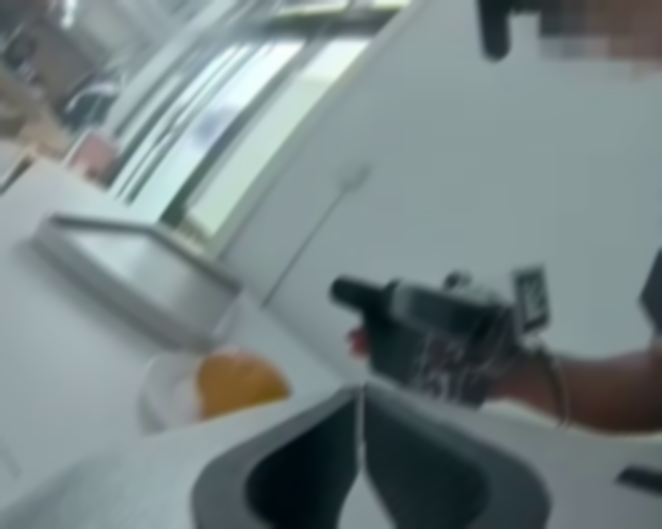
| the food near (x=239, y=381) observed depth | 23.1 cm |
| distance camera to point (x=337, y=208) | 94.0 cm |
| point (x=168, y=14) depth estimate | 334.5 cm |
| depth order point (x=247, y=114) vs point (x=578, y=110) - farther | point (x=247, y=114) |
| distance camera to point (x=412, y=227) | 80.9 cm |
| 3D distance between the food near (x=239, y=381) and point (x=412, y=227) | 68.7 cm |
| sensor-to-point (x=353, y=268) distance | 84.5 cm |
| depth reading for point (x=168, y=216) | 181.7 cm |
